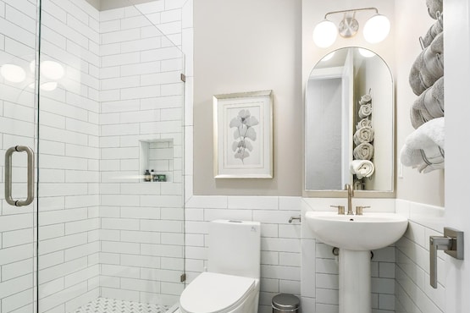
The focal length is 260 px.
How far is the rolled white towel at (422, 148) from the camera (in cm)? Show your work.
Edges: (429, 120), (428, 172)
Actual size ≈ 17.9 cm
Size in pixels = √((429 − 428)² + (172 − 120)²) = 52 px
Depth = focal length × actual size ÷ size in pixels = 260 × 17.9 ÷ 52 = 89.5 cm
